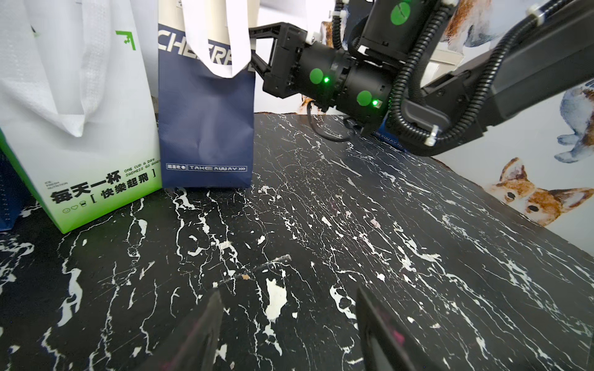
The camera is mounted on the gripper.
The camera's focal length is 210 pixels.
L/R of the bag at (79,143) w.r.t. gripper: Left.
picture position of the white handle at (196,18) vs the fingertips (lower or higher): Higher.
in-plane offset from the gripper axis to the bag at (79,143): Left by 20.5 centimeters; up by 2.8 centimeters.
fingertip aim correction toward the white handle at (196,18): Left by 9.3 centimeters; up by 13.0 centimeters.
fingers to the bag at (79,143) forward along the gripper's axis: 13.2 centimeters.
